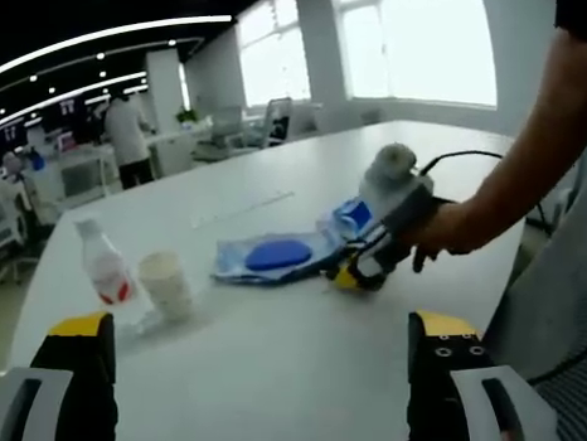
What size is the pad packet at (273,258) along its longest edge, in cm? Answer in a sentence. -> Judging from the image, the pad packet at (273,258) is about 21.8 centimetres long.
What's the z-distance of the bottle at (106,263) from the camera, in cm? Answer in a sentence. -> As far as I can tell, the bottle at (106,263) is 27.6 centimetres from the camera.
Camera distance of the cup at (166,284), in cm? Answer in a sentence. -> From where the picture was taken, the cup at (166,284) is about 30.9 centimetres away.
